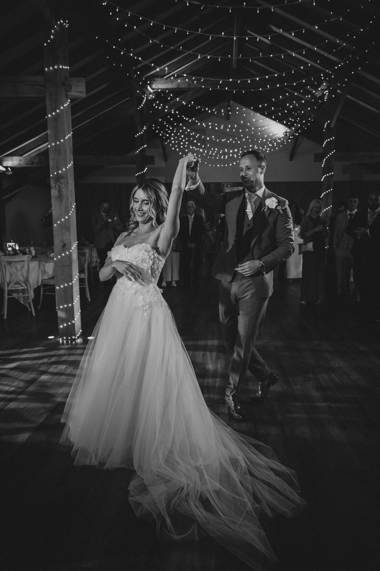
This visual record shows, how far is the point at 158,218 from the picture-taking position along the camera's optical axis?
217 cm

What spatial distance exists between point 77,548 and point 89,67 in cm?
692

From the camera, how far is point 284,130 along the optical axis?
12570 millimetres

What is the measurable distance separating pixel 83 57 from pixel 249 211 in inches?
214

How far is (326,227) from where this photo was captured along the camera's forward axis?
19.8 feet

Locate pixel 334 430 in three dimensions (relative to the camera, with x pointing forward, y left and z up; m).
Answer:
(2.39, -0.83, -0.84)

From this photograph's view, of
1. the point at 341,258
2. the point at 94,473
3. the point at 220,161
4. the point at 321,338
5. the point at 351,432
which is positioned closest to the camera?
the point at 94,473

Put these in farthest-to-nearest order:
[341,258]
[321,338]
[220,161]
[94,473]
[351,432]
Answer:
[220,161]
[341,258]
[321,338]
[351,432]
[94,473]

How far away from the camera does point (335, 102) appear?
774 cm

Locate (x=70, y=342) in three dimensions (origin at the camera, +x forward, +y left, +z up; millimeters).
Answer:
(4188, 1208, -573)

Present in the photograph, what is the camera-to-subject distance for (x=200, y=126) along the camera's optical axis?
12.9m

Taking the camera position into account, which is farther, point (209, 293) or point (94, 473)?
point (209, 293)

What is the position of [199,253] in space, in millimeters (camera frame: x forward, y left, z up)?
(7488, -172, 575)

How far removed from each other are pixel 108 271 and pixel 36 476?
1.03 metres

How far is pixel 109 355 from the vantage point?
2049mm

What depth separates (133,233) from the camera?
2.23 meters

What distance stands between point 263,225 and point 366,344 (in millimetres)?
2393

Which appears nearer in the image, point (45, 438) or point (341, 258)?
point (45, 438)

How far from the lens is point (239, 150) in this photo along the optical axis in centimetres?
1277

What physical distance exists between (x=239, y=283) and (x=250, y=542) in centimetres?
134

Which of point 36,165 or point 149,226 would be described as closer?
point 149,226

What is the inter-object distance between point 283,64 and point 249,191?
7621 mm

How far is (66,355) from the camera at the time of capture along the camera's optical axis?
149 inches
